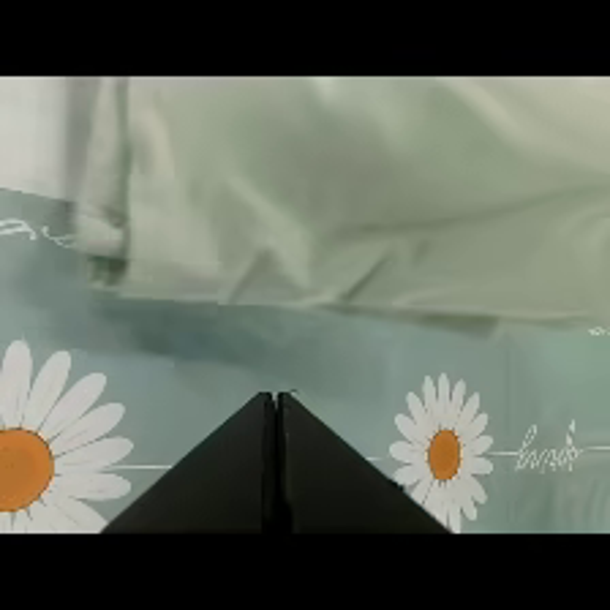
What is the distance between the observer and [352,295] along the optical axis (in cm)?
44.2

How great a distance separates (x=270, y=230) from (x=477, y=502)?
27.7 cm

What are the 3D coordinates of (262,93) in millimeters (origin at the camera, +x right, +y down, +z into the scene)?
(-13, -138, 408)

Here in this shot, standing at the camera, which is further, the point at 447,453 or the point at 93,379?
the point at 447,453

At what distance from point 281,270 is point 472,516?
0.255 metres

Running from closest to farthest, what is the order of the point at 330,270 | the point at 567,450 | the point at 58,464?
1. the point at 58,464
2. the point at 330,270
3. the point at 567,450

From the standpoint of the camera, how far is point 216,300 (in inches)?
14.78

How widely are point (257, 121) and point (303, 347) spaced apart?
143 mm

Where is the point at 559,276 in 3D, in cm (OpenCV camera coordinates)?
(25.5, -3.6, 60.6)

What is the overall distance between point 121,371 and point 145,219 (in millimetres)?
83

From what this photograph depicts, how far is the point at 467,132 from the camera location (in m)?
0.533

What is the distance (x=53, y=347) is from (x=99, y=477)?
0.227 feet

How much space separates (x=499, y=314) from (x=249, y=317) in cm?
25.4

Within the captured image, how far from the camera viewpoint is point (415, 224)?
0.487 meters

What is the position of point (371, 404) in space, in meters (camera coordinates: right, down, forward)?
(0.060, 0.061, 0.447)

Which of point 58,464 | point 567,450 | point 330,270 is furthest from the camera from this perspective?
point 567,450

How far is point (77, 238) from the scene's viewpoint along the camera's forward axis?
0.328 metres

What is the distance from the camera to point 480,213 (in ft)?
1.765

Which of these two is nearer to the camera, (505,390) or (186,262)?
(186,262)

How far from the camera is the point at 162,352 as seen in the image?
1.154ft

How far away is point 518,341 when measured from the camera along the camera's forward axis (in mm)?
560

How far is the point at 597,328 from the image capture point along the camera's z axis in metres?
0.644

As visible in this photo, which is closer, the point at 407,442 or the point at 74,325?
the point at 74,325
